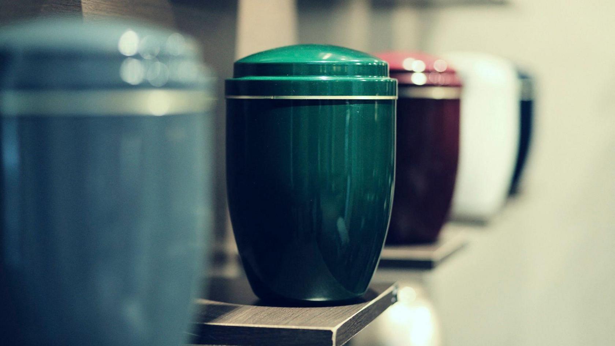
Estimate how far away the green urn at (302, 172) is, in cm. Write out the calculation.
Edges: (311, 44), (311, 302)
Physical size ~ 26.8 cm
Apparent size = 302 - 44 = 258 px
Focal length ~ 1470 px
Depth = focal length * physical size / apparent size = 1470 * 26.8 / 258 = 152.7 cm
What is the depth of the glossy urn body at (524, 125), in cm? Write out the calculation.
Edges: (527, 72), (517, 194)
Physical size ~ 19.1 cm
Apparent size = sqrt((527 - 517)**2 + (194 - 72)**2) = 122 px
Depth = focal length * physical size / apparent size = 1470 * 19.1 / 122 = 230.1 cm
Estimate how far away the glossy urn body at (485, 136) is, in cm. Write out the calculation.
Edges: (480, 53), (488, 220)
Physical size ~ 24.3 cm
Apparent size = sqrt((488 - 480)**2 + (220 - 53)**2) = 167 px
Depth = focal length * physical size / apparent size = 1470 * 24.3 / 167 = 213.9 cm
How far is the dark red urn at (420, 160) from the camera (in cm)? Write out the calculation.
Edges: (419, 53), (427, 244)
Physical size ~ 24.4 cm
Apparent size = sqrt((427 - 419)**2 + (244 - 53)**2) = 191 px
Depth = focal length * physical size / apparent size = 1470 * 24.4 / 191 = 187.8 cm
